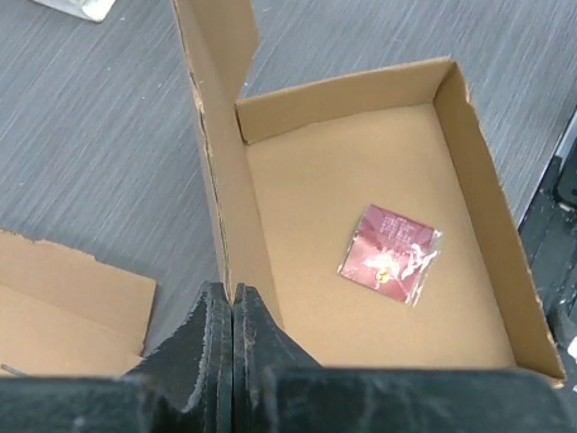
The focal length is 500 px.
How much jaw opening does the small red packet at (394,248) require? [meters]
Something like 0.07 meters.
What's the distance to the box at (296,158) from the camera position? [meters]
About 0.45 meters from the camera.
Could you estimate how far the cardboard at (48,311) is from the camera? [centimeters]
I'd say 45 centimeters.
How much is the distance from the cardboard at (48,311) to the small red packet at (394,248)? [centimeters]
~31 centimeters
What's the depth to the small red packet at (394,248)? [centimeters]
Roughly 42 centimeters.
